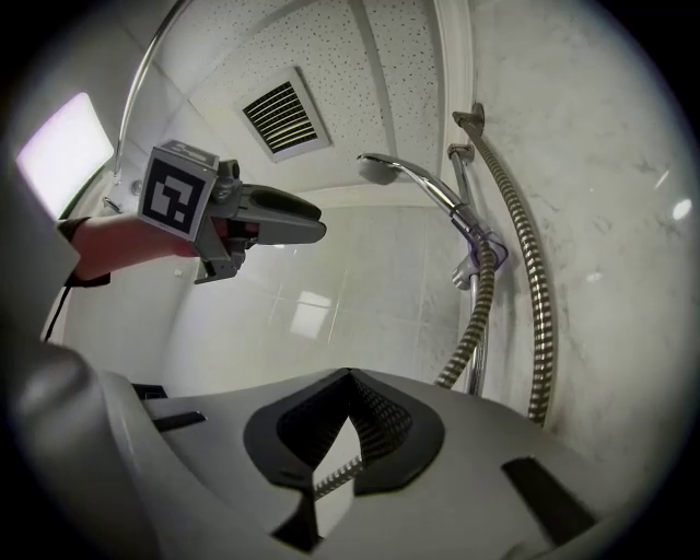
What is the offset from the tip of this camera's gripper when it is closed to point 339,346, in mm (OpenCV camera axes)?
(-26, 118, 325)

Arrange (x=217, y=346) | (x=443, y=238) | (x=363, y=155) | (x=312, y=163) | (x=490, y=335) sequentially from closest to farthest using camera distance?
(x=490, y=335)
(x=363, y=155)
(x=443, y=238)
(x=312, y=163)
(x=217, y=346)

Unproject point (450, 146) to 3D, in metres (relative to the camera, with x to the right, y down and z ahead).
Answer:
(0.231, -0.324, 0.287)

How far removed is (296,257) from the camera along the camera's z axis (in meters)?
0.594

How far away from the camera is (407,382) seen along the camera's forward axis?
84 millimetres

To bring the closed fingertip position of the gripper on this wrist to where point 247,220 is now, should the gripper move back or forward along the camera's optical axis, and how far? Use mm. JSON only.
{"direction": "forward", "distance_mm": 30}

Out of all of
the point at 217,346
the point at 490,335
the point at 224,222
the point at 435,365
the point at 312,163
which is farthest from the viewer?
the point at 217,346

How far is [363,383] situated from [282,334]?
0.478 meters

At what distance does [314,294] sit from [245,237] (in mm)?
374

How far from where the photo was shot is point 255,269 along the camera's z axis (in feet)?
2.112

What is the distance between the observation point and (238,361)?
19.84 inches

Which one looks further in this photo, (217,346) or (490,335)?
(217,346)

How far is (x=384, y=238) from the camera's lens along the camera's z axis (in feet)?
1.692

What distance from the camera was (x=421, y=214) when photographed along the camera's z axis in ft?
1.668

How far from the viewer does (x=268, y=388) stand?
71 millimetres

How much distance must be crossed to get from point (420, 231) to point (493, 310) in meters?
0.350

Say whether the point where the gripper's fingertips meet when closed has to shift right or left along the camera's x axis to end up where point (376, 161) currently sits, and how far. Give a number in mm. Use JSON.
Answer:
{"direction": "right", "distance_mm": 49}

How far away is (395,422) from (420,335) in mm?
362

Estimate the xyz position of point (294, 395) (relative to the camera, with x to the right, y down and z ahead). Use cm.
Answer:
(-2.7, 5.4, 6.8)

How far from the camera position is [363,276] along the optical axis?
19.22 inches

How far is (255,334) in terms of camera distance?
52.5cm

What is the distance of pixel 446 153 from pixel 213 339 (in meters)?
1.096

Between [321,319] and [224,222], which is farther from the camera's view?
[321,319]

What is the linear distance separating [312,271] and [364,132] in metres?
0.463

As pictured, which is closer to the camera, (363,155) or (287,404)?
(287,404)

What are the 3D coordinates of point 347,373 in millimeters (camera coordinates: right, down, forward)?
(-3, 57, 97)

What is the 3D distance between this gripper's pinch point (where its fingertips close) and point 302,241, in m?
0.132
